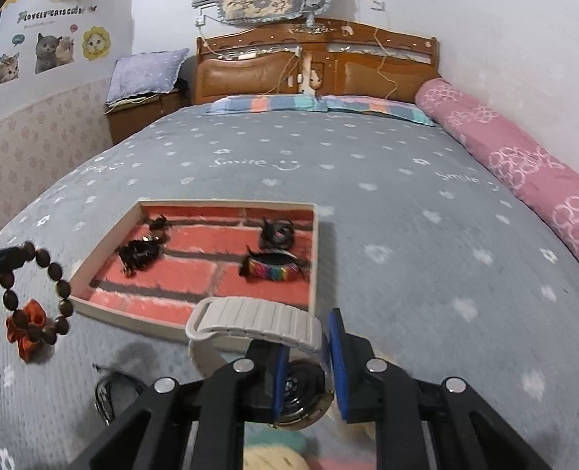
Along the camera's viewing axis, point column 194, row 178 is 23 in out.
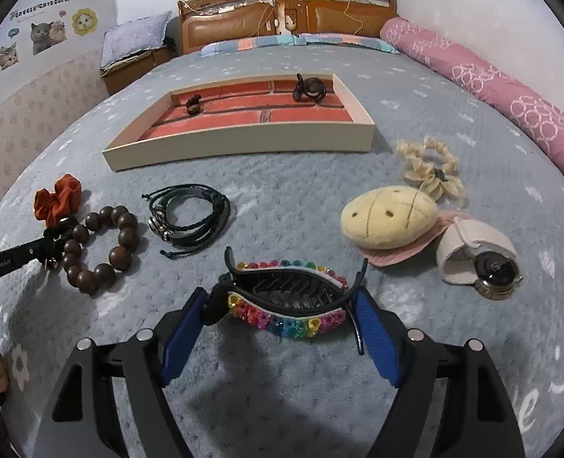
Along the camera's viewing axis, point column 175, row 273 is 6 in out.
